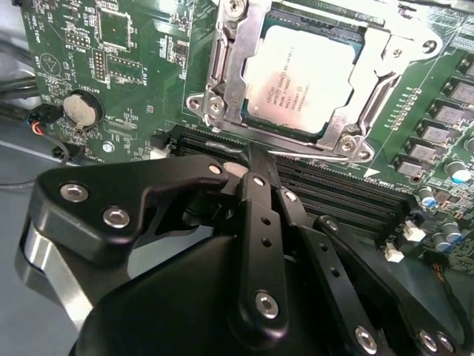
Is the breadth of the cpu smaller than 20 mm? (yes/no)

No

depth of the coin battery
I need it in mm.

169

